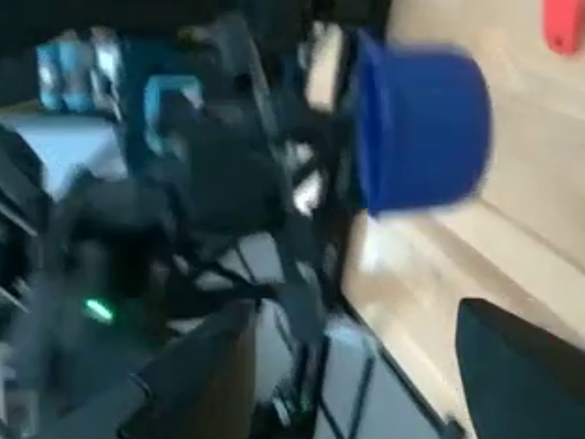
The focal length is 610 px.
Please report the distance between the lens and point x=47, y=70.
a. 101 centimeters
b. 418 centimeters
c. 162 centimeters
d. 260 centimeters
d.
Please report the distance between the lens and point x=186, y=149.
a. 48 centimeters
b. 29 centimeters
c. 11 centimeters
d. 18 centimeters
b.
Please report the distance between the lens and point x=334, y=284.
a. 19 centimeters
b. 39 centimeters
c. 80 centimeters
c.
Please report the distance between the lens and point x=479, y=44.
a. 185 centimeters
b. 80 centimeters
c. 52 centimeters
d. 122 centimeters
c.
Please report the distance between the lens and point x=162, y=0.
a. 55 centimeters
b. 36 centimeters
a.
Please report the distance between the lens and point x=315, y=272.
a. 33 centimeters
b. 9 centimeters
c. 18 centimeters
a.
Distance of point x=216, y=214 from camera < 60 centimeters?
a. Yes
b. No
a.
